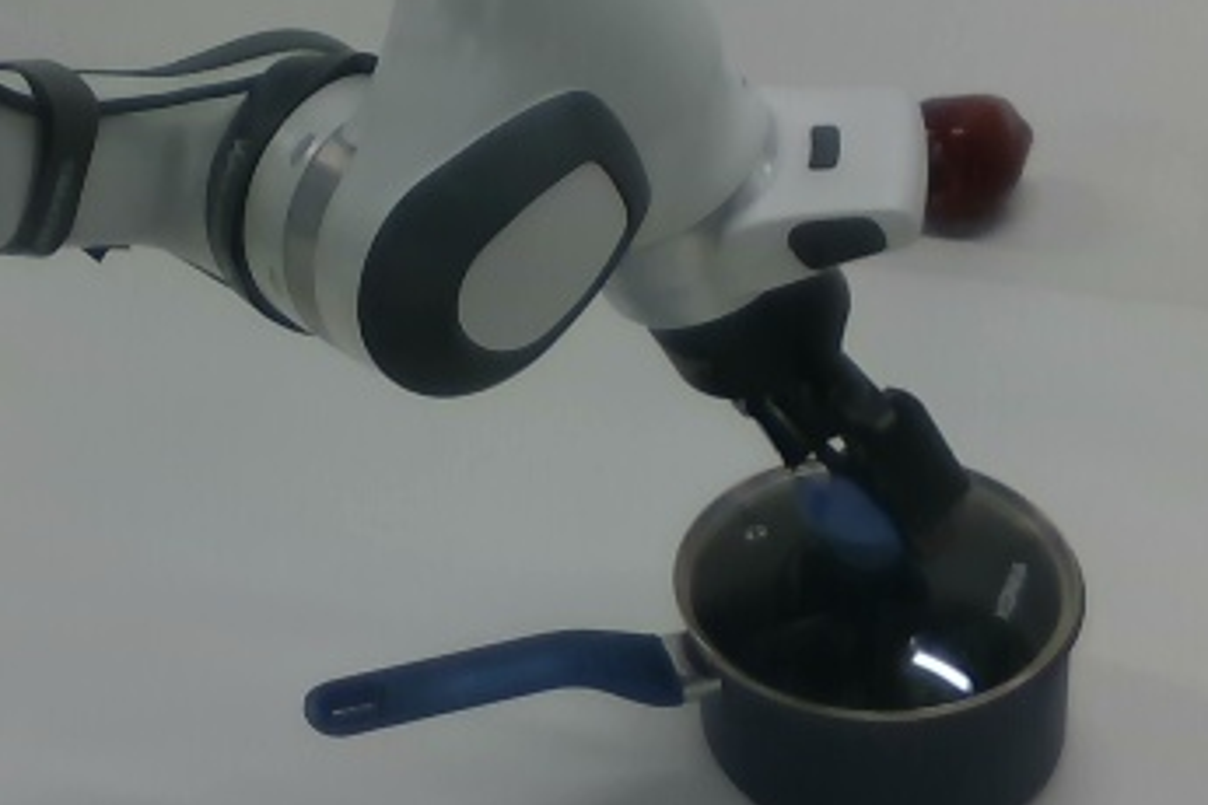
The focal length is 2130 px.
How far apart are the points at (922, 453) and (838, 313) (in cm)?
6.2
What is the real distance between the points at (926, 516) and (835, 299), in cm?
9.2
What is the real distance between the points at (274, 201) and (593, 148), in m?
0.109
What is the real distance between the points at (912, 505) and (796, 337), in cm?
8.1
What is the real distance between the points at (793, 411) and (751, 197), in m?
0.124
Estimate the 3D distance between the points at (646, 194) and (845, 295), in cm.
13.4
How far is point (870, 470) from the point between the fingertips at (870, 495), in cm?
7.5
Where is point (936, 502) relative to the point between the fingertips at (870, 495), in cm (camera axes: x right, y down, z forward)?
0.3, -0.5, -8.7
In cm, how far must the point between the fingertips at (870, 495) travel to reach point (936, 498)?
8.7
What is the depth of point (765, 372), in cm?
79.6
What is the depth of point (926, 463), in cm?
80.2
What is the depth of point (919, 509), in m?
0.809
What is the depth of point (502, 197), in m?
0.671
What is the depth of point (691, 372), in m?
0.814
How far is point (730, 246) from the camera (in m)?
0.743
